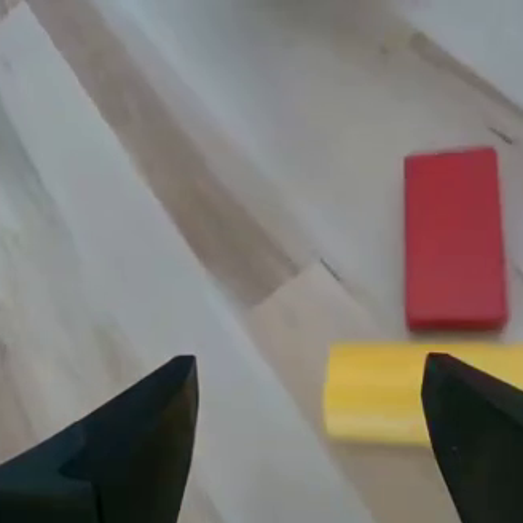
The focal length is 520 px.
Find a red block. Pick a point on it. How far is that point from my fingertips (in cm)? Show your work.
Where the fingertips would meet: pixel (313, 377), depth ~ 10.9 cm
Red block: pixel (456, 292), depth ~ 15.8 cm
Ahead = object depth - fingertip depth = 15.8 - 10.9 = 4.9 cm
Right of the fingertips ~ 4.9 cm
Down from the fingertips ~ -1.8 cm
Total distance = sqrt(ahead**2 + right**2 + down**2) = sqrt(4.9**2 + 4.9**2 + (-1.8)**2) = 7.2 cm
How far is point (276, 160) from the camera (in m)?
0.216
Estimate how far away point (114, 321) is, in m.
0.215
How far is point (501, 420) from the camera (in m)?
0.076
